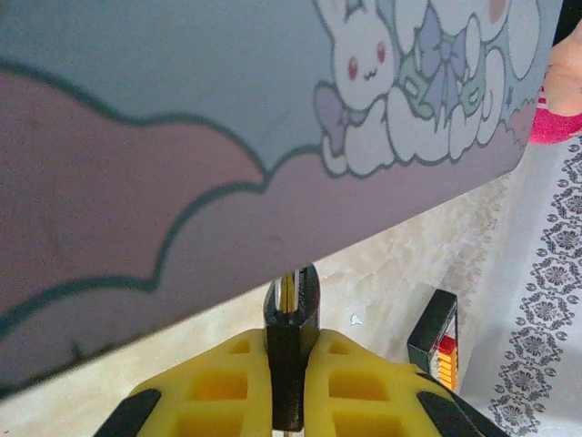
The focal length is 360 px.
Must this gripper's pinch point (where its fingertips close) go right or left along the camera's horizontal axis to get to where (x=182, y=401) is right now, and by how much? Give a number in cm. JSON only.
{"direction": "left", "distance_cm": 1.8}

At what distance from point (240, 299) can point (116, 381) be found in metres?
0.052

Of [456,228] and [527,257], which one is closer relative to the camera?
[456,228]

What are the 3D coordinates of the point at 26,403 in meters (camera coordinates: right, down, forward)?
(-0.068, 0.048, 0.093)

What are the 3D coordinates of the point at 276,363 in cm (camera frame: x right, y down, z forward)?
(-0.2, 3.0, 7.6)

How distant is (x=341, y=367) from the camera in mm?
73

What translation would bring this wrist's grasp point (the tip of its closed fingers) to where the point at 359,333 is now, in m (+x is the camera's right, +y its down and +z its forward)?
(0.048, 0.040, 0.141)

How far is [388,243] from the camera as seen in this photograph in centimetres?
23.5

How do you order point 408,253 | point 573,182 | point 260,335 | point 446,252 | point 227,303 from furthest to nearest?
point 573,182, point 446,252, point 408,253, point 227,303, point 260,335

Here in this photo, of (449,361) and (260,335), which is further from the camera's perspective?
(449,361)

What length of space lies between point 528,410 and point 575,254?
0.259 m

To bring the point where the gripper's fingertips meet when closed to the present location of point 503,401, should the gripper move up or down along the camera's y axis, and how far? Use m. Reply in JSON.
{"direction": "down", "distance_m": 0.265}

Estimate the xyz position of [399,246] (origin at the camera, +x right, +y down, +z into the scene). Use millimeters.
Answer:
(81, 17, 251)

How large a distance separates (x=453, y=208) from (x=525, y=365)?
0.431m

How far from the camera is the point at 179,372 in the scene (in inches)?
2.78

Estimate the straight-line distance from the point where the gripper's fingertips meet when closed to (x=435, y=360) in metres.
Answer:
0.288

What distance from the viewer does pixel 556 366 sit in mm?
553

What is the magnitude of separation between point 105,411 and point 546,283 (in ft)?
2.207

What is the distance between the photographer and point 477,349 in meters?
0.622

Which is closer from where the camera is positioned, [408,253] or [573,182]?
[408,253]

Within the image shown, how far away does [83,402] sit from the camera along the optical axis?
10.5 centimetres

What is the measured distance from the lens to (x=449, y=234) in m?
0.331

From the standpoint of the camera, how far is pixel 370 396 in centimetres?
7.1

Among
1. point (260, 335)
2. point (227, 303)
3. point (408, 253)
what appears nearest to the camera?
point (260, 335)

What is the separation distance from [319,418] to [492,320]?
0.676 m

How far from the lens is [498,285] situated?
617 millimetres
